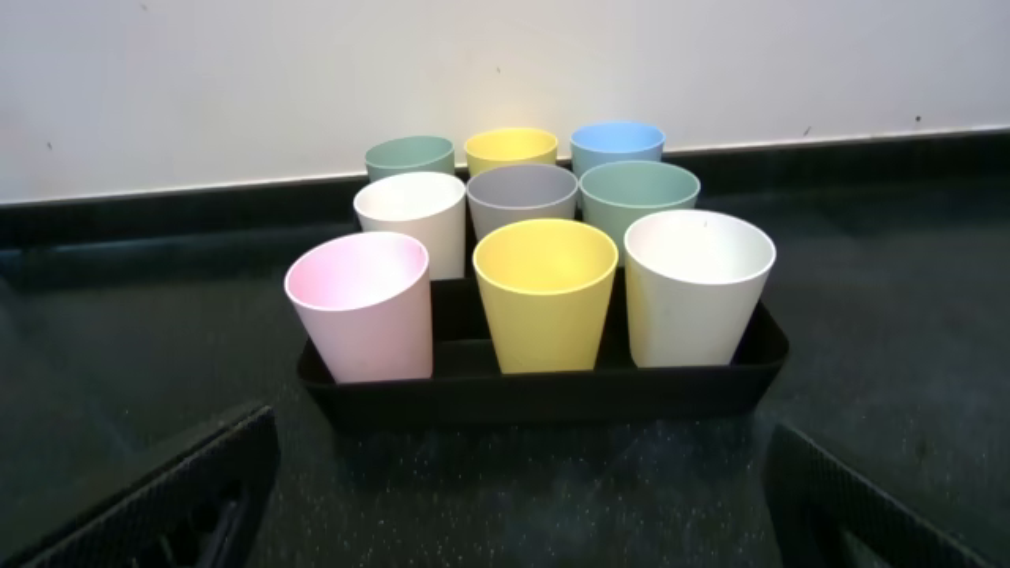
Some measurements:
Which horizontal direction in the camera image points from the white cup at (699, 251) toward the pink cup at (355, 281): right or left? left
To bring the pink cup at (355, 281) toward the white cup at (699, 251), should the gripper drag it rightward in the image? yes
